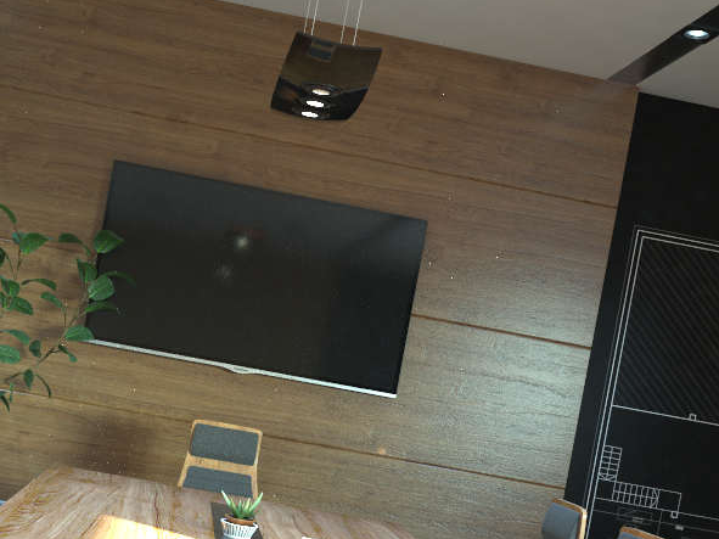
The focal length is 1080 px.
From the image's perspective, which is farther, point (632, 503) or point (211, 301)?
point (632, 503)

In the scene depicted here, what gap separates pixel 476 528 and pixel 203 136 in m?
3.08

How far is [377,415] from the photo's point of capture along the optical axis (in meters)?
6.95

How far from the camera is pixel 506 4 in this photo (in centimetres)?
631

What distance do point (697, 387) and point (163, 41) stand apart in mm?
4181

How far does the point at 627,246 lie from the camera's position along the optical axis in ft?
24.3

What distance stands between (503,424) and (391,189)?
169 cm

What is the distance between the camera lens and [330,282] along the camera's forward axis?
690 cm

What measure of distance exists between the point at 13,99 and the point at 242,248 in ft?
5.63

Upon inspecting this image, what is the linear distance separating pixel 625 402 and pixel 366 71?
4.12 metres

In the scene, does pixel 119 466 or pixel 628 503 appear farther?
pixel 628 503

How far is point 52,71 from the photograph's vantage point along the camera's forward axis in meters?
6.80

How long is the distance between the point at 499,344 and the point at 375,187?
1299 mm

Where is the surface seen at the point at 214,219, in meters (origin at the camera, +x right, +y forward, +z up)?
(-0.91, 6.81, 0.31)

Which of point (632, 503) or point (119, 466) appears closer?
point (119, 466)

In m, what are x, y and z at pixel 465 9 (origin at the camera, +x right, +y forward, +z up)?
(0.60, 6.49, 1.49)

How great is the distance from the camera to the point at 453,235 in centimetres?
712

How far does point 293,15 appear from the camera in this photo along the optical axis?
7.06 meters

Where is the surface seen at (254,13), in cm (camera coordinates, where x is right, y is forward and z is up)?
(-67, 703, 162)

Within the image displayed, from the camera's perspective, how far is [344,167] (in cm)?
704

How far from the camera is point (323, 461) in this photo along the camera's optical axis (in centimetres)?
687
